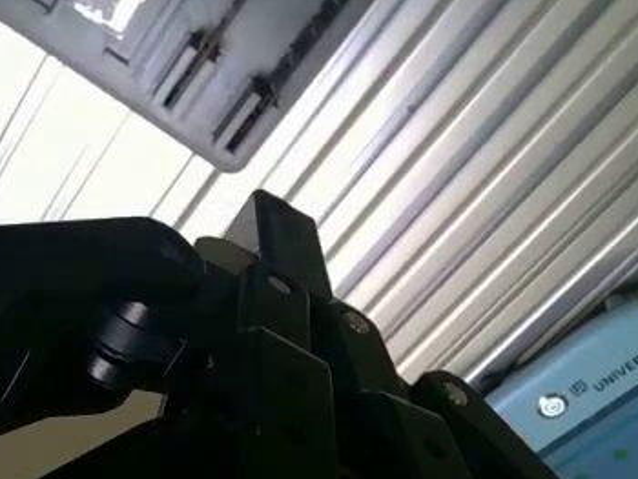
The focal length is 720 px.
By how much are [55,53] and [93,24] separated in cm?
2.6

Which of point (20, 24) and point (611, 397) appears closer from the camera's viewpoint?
point (20, 24)

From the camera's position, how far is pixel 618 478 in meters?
0.45

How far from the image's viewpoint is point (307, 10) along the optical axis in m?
0.34

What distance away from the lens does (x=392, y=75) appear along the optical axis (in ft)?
1.19

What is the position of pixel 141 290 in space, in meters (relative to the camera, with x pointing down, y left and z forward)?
(0.007, 0.025, 0.101)

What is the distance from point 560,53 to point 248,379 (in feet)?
1.06

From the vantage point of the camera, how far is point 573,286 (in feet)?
1.40

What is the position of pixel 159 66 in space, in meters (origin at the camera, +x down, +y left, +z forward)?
(-0.082, 0.076, 0.338)

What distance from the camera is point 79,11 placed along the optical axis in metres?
0.32

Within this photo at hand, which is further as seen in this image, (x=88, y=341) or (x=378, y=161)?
(x=378, y=161)

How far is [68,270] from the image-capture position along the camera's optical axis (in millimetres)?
94

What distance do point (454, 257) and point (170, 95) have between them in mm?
183

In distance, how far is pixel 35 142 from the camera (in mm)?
363

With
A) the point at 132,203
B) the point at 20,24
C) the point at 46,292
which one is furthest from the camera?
the point at 132,203

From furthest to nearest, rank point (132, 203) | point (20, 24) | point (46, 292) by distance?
point (132, 203) → point (20, 24) → point (46, 292)

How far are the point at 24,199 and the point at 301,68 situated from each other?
16.4 cm

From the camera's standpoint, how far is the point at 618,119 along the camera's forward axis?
15.06 inches

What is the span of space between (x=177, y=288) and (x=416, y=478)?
43mm

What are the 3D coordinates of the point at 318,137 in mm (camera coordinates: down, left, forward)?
(-52, 1, 374)

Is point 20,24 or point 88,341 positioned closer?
point 88,341

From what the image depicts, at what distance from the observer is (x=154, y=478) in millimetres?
76

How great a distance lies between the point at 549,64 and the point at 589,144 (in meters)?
0.05
